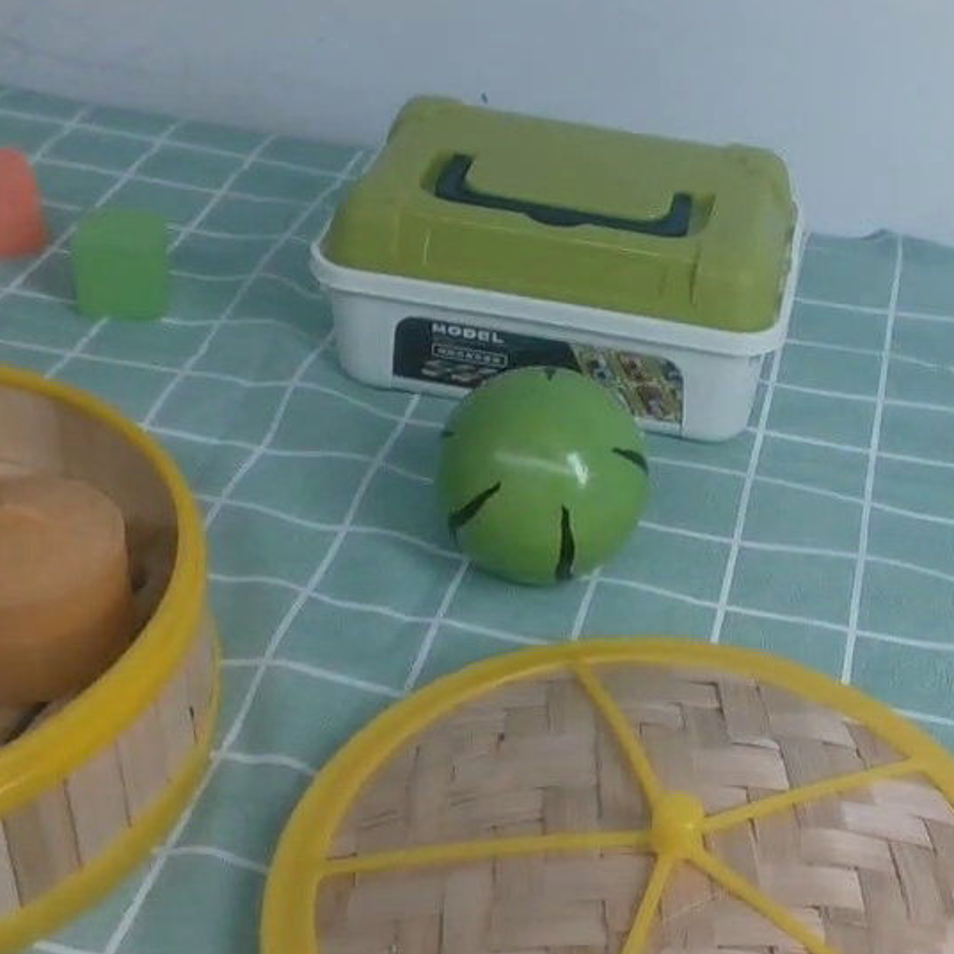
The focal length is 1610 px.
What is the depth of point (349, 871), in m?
0.451
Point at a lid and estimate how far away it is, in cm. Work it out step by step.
Position in the image: (512, 203)
Edges: (363, 176), (791, 247)
Span in the image = sqrt((791 - 363)^2 + (247 - 176)^2) = 434 px
True span ≈ 17.4 cm
Depth = focal length * true span / span in the image = 1610 * 17.4 / 434 = 64.5 cm
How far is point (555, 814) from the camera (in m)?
0.458
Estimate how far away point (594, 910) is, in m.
0.432
